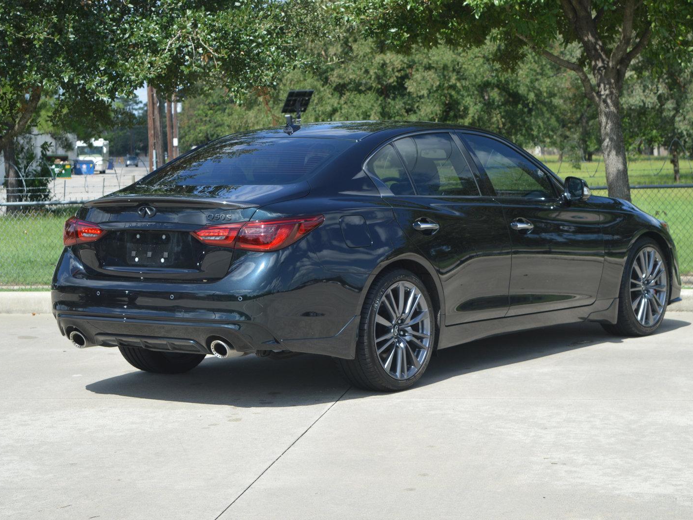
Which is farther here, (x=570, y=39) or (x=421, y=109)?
(x=421, y=109)

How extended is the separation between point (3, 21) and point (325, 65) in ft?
86.3

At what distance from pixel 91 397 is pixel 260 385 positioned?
1059mm

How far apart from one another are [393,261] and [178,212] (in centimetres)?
130

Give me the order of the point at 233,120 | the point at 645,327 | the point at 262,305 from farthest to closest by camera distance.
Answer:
the point at 233,120, the point at 645,327, the point at 262,305

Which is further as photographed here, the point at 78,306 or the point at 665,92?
the point at 665,92

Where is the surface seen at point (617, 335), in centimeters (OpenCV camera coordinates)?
(221, 62, 854)

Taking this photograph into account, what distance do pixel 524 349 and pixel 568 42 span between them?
8.20 m

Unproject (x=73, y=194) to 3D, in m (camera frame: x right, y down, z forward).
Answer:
(-11.73, -2.82, 45.11)

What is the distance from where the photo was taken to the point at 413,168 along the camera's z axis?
22.1 ft

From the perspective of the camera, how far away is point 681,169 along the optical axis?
204 feet

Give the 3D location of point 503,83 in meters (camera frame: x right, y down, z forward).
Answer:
(6.08, -6.81, 40.49)

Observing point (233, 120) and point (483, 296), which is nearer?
point (483, 296)

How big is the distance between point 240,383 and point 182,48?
263 inches

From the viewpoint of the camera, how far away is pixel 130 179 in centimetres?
6187

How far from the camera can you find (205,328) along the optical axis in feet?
18.8

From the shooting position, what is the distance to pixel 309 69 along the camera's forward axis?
50.6 feet

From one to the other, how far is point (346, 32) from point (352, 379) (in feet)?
94.1

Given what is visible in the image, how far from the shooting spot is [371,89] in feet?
132

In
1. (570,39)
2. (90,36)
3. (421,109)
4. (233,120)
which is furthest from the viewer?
(233,120)

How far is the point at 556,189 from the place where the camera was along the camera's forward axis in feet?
25.4

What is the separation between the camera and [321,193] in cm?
606

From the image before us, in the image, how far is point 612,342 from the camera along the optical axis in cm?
820
